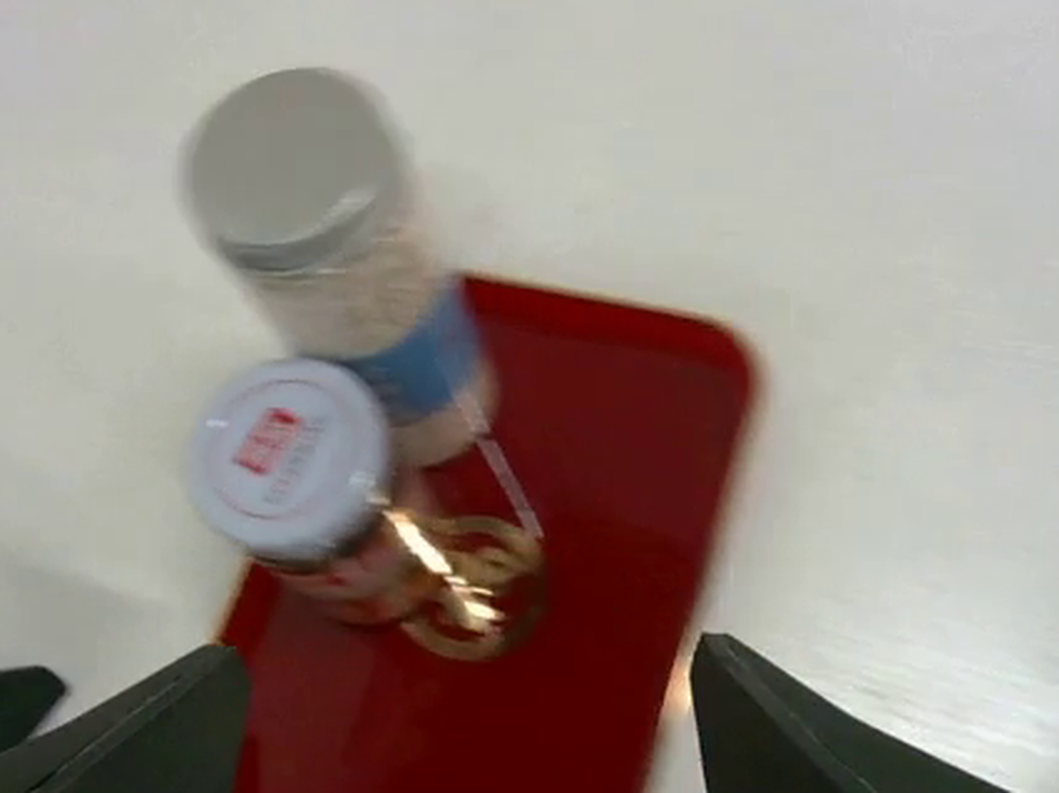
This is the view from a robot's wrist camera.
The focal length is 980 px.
Is the white-capped jar at (299, 177) small enough across to fit a 0.021 m opening?
No
In this picture, how far from the camera is the white-capped jar at (299, 177)?
Approximately 0.246 m
